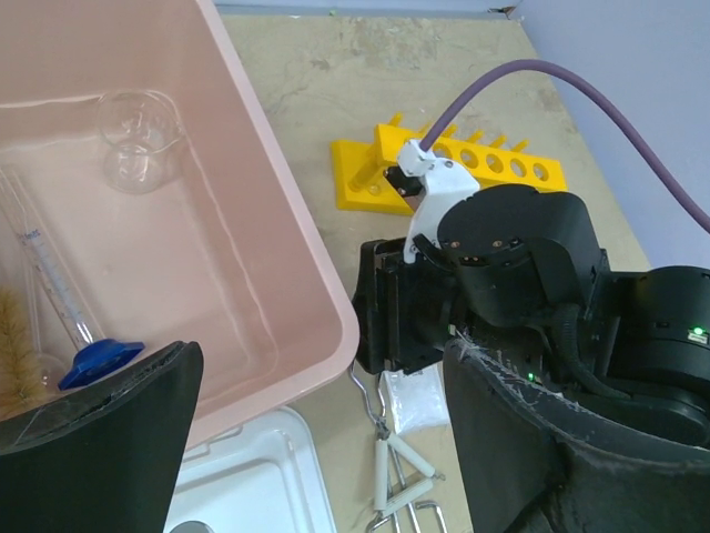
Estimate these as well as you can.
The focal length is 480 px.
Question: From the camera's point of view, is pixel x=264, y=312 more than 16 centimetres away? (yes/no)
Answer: yes

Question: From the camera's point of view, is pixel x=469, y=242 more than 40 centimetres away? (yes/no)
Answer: no

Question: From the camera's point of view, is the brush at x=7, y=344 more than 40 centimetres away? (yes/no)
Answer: no

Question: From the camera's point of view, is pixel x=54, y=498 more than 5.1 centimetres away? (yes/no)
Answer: yes

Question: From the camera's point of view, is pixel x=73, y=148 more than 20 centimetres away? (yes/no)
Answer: yes

